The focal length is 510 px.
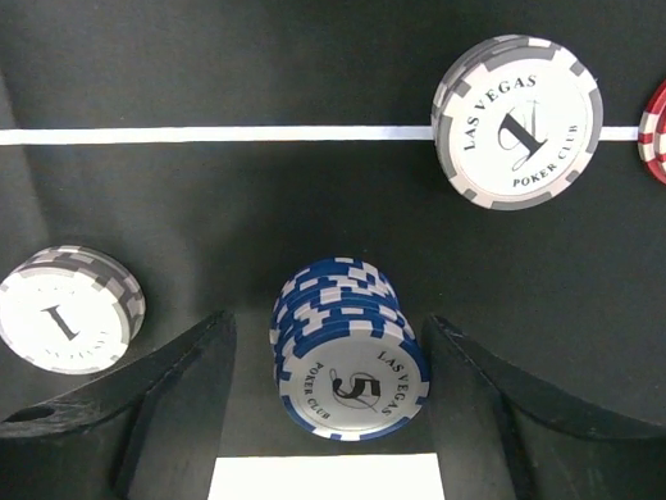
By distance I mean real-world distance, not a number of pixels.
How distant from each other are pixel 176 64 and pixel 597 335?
6.37 inches

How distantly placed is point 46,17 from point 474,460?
5.53 inches

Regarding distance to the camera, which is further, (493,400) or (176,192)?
(176,192)

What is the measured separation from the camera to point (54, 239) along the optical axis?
152 mm

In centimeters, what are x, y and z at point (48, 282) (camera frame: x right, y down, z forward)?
(-8.2, 0.9, 14.4)

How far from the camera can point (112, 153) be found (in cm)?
14.1

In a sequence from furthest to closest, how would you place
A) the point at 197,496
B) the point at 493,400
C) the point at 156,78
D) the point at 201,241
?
1. the point at 201,241
2. the point at 156,78
3. the point at 197,496
4. the point at 493,400

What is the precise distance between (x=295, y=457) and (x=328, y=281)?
95 millimetres

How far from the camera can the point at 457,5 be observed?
12.6cm

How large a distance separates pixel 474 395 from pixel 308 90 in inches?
3.43

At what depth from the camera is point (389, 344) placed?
0.125m

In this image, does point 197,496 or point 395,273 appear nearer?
point 197,496

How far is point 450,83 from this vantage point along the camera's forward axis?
12.7 cm

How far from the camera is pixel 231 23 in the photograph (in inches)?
4.98

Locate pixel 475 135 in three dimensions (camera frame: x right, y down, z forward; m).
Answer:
(0.034, -0.027, 0.121)

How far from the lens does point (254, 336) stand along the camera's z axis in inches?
6.76

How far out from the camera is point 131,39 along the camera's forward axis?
0.418 ft

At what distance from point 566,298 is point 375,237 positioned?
7.0cm

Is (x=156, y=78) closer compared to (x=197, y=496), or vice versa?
(x=197, y=496)

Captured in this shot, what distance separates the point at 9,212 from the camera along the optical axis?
0.148 metres

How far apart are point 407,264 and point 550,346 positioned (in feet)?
0.209

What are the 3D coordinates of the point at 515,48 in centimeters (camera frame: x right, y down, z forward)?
(4.2, -4.6, 11.5)

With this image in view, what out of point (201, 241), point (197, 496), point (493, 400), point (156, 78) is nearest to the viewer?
point (493, 400)
